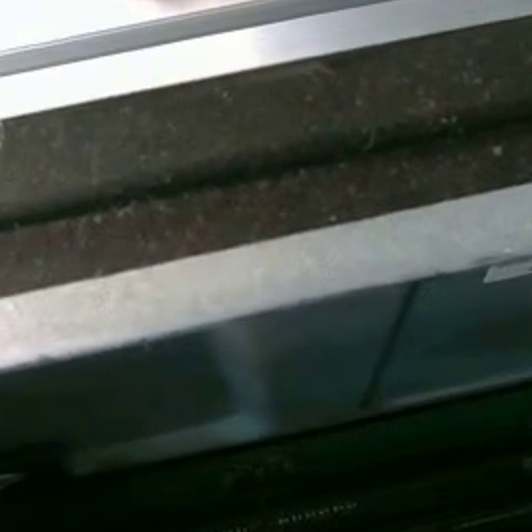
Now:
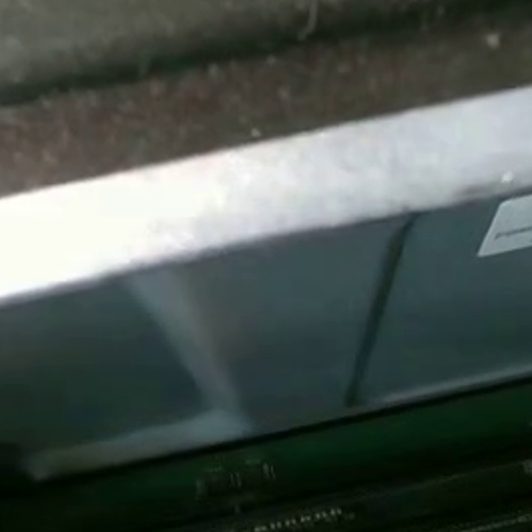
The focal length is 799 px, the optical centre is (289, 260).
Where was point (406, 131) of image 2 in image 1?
[438, 217]
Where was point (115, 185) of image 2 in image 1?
[237, 255]
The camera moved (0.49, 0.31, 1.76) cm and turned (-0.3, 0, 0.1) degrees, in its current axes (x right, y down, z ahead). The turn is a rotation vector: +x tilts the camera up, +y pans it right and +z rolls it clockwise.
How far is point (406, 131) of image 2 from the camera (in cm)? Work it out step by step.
In image 1: (438, 217)
Lens distortion: small
Without the rotation = (438, 217) rotated by (0.3, 0, -0.1) degrees = (438, 213)
Disparity in y = 213 - 131 = 82 px
Pixels from centre = 213 - 260 = -47 px
Depth = (focal length · move down - pixels from centre · move ahead) / disparity = (799 · 0.31 - (-47) · 1.76) / 82 = (247.69 - (-82.72)) / 82 = 330.41 / 82 = 4.0 cm
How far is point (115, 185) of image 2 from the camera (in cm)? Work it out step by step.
In image 1: (237, 255)
Lens distortion: small
Without the rotation = (237, 255) rotated by (0.3, 0, -0.1) degrees = (237, 251)
Disparity in x = 237 - 115 = 122 px
Pixels from centre = 237 - 289 = -52 px
Depth = (focal length · move right - pixels from centre · move ahead) / disparity = (799 · 0.49 - (-52) · 1.76) / 122 = (391.51 - (-91.52)) / 122 = 483.03 / 122 = 4.0 cm
